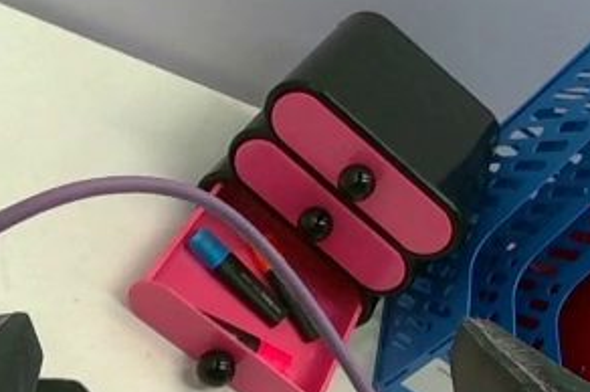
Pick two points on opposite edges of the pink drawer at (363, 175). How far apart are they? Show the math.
Real span ≈ 18.1 cm
Edge pixels: (277, 99), (445, 248)
Span in the image = √((445 - 277)² + (248 - 99)²) = 225 px
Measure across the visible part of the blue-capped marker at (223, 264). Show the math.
Real span ≈ 10.5 cm
Edge pixels: (193, 234), (279, 320)
Span in the image = √((279 - 193)² + (320 - 234)²) = 122 px
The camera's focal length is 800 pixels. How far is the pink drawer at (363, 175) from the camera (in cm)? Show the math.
Depth = focal length · real span / span in the image = 800 · 18.1 / 225 = 64.4 cm
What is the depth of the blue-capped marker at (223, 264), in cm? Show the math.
Depth = focal length · real span / span in the image = 800 · 10.5 / 122 = 68.9 cm
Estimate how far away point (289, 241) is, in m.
0.736
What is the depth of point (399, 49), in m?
0.736
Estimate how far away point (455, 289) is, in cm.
69.9
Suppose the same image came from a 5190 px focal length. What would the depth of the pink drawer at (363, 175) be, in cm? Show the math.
Depth = focal length · real span / span in the image = 5190 · 18.1 / 225 = 417.5 cm
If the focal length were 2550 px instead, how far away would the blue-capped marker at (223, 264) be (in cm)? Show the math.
Depth = focal length · real span / span in the image = 2550 · 10.5 / 122 = 219.5 cm
